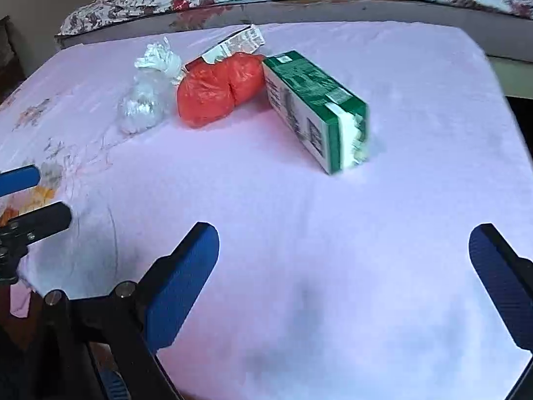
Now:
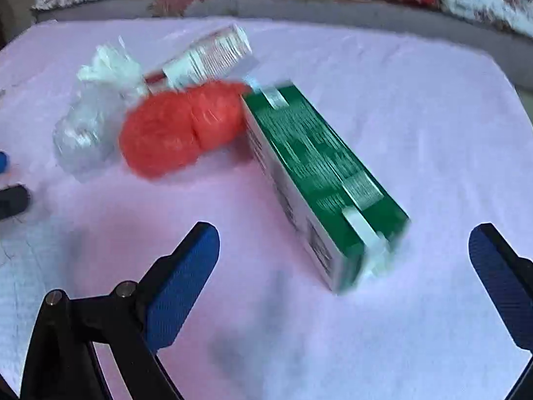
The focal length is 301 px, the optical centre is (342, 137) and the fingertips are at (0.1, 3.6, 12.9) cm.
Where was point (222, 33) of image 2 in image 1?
[242, 31]
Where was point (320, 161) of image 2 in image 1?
[312, 85]
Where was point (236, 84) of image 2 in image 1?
[257, 55]
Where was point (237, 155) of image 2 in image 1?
[260, 106]
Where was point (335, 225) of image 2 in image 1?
[321, 110]
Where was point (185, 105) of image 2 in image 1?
[224, 69]
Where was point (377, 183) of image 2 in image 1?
[348, 91]
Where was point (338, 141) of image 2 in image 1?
[324, 74]
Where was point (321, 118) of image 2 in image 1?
[314, 65]
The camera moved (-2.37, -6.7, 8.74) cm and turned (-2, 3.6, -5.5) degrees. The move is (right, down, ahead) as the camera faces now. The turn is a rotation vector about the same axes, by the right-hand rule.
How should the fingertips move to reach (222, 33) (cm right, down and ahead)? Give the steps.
Same point in image 1: (242, 31)
Lens distortion: too large to triangulate
Estimated depth ≈ 28.0 cm
Right of the camera ≈ -12.4 cm
Down from the camera ≈ -10.7 cm
From the fingertips = (right, down, depth) − fingertips = (-12.4, -10.7, 28.0) − (0.1, 3.6, 12.9) = (-12.5, -14.3, 15.1) cm
Between the fingers? no
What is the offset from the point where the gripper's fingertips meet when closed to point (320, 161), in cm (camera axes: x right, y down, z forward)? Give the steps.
Same point in image 1: (312, 85)
Lens distortion: small
Without the rotation = (312, 85) rotated by (2, -3.6, 5.5) degrees = (298, 70)
Shift in y = 70 − 161 = -91 px
Pixels from centre = 70 − 137 = -67 px
Depth = (focal length × move down − pixels from centre × move ahead) / shift = (301 × (-6.7) − (-67) × 8.74) / (-91) = (-2016.7 − (-585.58)) / (-91) = -1431.12 / (-91) = 15.7 cm
Right of the camera = (x − centre x) × depth / focal length = (320 − 342) × 15.7 / 301 = -1.1 cm
Down from the camera = (y − centre y) × depth / focal length = (161 − 137) × 15.7 / 301 = 1.3 cm
From the fingertips = (right, down, depth) − fingertips = (-1.1, 1.3, 15.7) − (0.1, 3.6, 12.9) = (-1.2, -2.3, 2.8) cm
Between the fingers? no
